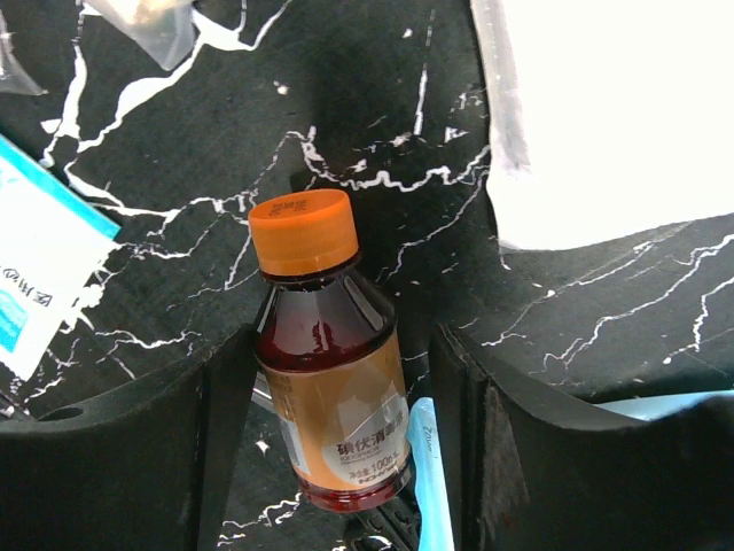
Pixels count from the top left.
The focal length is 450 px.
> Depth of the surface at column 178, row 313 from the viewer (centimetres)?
17.7
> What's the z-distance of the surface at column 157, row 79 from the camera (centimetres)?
13.7
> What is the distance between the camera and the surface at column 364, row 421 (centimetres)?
13.1
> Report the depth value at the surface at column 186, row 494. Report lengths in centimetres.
7.8
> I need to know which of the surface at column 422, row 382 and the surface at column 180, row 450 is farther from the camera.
surface at column 422, row 382
